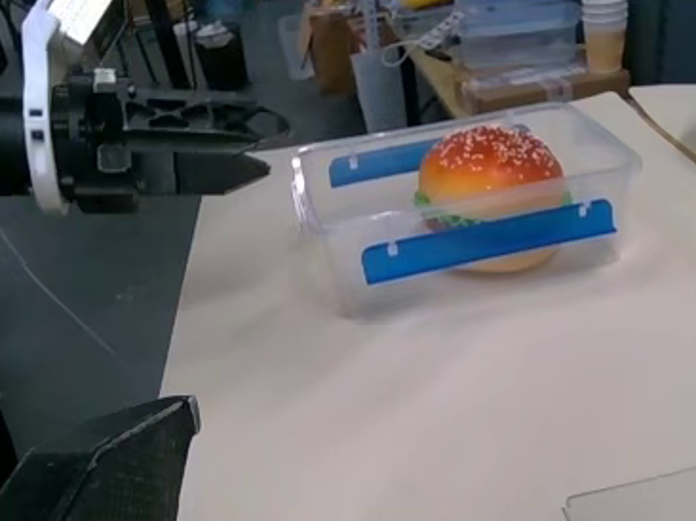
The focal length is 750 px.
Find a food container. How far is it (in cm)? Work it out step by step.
Pixel: (385, 251)
Edges: (308, 236), (630, 180)
Apparent size = sqrt((630 - 308)^2 + (236 - 180)^2) = 327 px
Physical size: about 18.6 cm
Distance from the camera = focal length * physical size / apparent size = 750 * 18.6 / 327 = 42.7 cm
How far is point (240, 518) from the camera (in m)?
0.327
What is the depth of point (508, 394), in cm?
37.5
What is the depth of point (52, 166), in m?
0.354
